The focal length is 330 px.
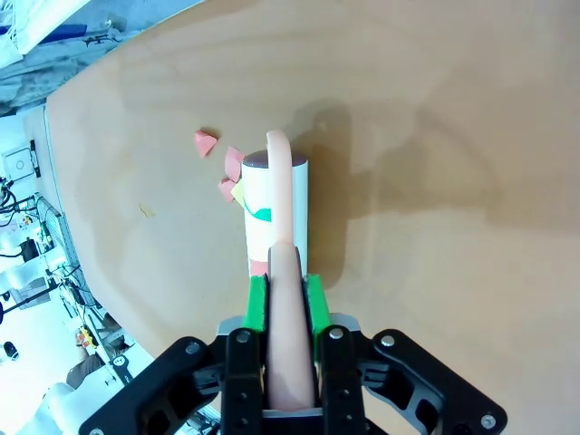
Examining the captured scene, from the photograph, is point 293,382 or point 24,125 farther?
point 24,125

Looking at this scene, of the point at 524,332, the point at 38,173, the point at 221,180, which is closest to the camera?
the point at 524,332

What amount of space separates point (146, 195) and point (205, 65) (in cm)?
20.7

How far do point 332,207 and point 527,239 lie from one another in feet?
0.427

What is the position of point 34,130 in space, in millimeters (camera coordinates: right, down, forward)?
(-1645, -594, 1594)

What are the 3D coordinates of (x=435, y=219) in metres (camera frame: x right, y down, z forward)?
(0.086, -0.002, 0.183)

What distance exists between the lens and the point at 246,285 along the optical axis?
0.319m

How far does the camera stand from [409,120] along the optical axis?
17.3 centimetres

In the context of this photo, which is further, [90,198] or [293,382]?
[90,198]

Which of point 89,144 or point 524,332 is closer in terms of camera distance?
point 524,332

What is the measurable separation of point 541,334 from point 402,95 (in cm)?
17.3

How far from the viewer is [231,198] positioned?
28.8cm

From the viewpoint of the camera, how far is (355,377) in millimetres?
90

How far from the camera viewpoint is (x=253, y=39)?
0.220 m

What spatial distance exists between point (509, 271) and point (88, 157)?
2.063 ft

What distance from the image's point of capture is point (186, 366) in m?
0.097

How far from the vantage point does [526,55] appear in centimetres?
11.8

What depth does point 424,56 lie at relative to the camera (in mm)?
154

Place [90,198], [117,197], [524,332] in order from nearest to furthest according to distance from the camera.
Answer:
[524,332]
[117,197]
[90,198]

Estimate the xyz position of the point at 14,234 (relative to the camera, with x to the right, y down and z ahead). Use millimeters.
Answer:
(-2268, 90, 2006)

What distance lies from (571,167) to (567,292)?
7.4cm

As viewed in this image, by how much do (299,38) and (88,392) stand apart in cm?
96.4

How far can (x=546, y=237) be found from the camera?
0.141 meters
